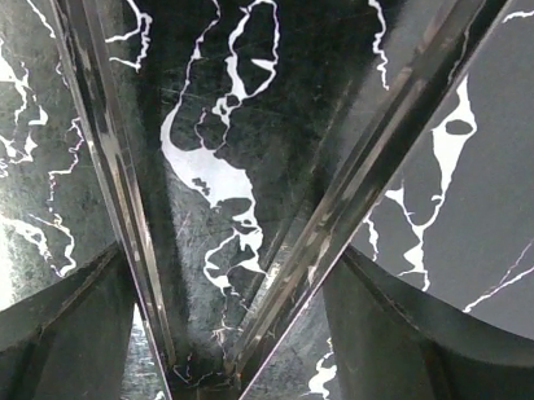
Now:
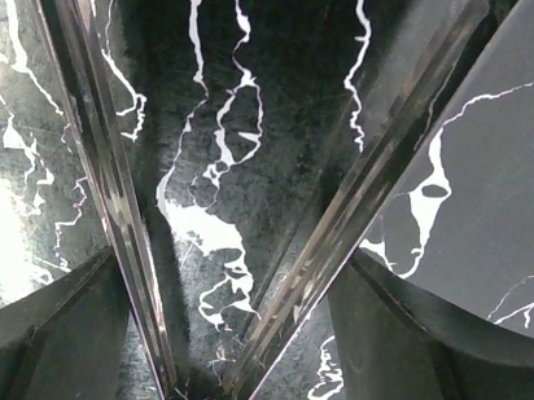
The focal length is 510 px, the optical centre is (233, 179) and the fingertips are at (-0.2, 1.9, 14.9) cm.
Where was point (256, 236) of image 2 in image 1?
[267, 183]
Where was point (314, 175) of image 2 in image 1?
[332, 110]
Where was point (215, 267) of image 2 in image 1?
[223, 220]
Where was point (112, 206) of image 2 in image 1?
[109, 152]
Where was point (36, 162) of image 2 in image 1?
[28, 98]
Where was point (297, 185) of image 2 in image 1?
[314, 122]
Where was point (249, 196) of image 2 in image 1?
[261, 135]
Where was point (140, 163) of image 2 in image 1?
[143, 98]
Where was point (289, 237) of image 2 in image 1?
[303, 185]
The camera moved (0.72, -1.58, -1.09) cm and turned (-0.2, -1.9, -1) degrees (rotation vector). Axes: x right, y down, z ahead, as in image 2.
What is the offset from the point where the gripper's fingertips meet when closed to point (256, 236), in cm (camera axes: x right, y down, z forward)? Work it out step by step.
In image 1: (267, 183)
Lens distortion: small
Without the rotation = (267, 183) rotated by (0.2, 1.9, 1) degrees = (284, 182)
Disparity in y = 182 - 236 = -54 px
Pixels from centre = 182 - 179 = 3 px
Depth = (focal length * move down - pixels from centre * move ahead) / disparity = (510 * (-1.58) - 3 * (-1.09)) / (-54) = (-805.8 - (-3.27)) / (-54) = -802.53 / (-54) = 14.9 cm
Right of the camera = (x - centre x) * depth / focal length = (256 - 233) * 14.9 / 510 = 0.7 cm
Down from the camera = (y - centre y) * depth / focal length = (236 - 179) * 14.9 / 510 = 1.7 cm
Offset = (right, down, depth) - fingertips = (0.7, 1.7, 14.9) - (-0.2, 1.9, 14.9) = (0.9, -0.2, 0.0) cm
Between the fingers? yes
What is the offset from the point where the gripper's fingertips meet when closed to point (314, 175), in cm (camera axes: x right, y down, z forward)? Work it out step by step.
In image 1: (332, 110)
Lens distortion: small
Without the rotation = (332, 110) rotated by (0.2, 1.9, 1) degrees = (351, 110)
Disparity in y = 110 - 175 = -65 px
Pixels from centre = 110 - 179 = -69 px
Depth = (focal length * move down - pixels from centre * move ahead) / disparity = (510 * (-1.58) - (-69) * (-1.09)) / (-65) = (-805.8 - 75.21) / (-65) = -881.01 / (-65) = 13.6 cm
Right of the camera = (x - centre x) * depth / focal length = (314 - 233) * 13.6 / 510 = 2.2 cm
Down from the camera = (y - centre y) * depth / focal length = (175 - 179) * 13.6 / 510 = -0.1 cm
Offset = (right, down, depth) - fingertips = (2.2, -0.1, 13.6) - (-0.2, 1.9, 14.9) = (2.4, -2.0, -1.3) cm
Between the fingers? no
